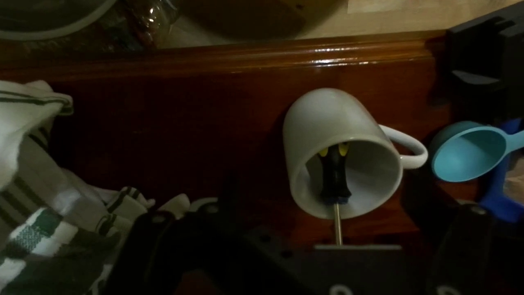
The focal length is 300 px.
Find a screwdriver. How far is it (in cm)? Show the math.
Pixel: (334, 175)
Opposite edges: (320, 195), (350, 193)
Span in the image = sqrt((350 - 320)^2 + (195 - 193)^2) = 30 px
Physical span: about 2.4 cm
Depth = focal length * physical span / span in the image = 300 * 2.4 / 30 = 24.0 cm
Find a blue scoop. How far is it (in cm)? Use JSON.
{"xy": [466, 158], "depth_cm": 32.4}
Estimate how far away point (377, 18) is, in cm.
40.0
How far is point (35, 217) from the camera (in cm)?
18.3
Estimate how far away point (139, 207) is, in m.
0.323
